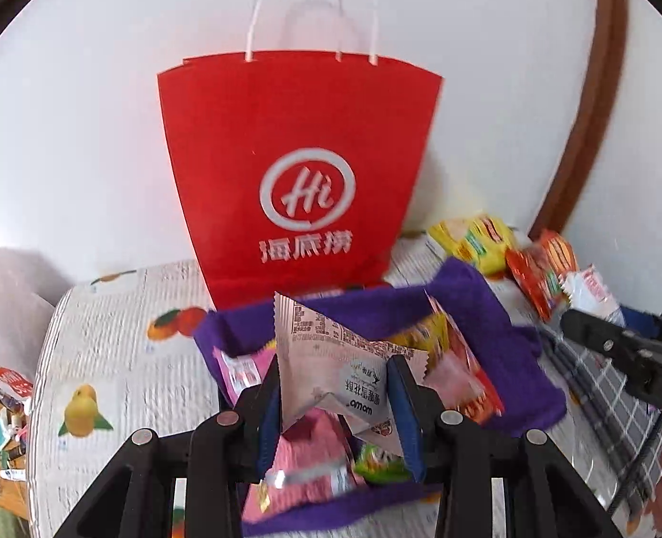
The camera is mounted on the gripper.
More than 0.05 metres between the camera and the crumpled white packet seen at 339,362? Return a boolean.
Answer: true
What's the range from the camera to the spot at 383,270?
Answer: ~0.378 metres
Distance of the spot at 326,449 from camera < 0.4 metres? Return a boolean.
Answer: true
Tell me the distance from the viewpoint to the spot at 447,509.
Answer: ~0.041 metres
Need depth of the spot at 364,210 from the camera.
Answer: ~0.287 metres
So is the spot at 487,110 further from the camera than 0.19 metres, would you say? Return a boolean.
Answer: true
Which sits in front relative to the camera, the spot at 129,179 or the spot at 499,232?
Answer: the spot at 129,179
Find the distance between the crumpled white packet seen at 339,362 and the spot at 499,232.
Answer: ~0.452 metres
